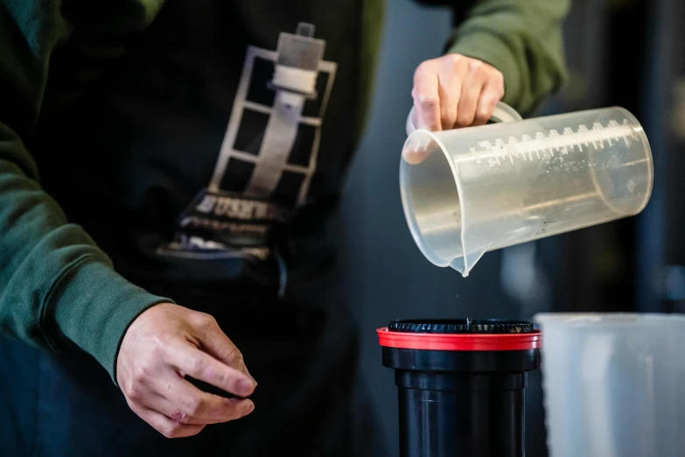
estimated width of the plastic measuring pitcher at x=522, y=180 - 10.6 cm
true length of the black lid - 10.0 cm
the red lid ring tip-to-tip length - 10.9 cm
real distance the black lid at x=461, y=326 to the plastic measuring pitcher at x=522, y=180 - 13.9 cm
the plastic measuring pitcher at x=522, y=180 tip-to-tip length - 19.6 cm
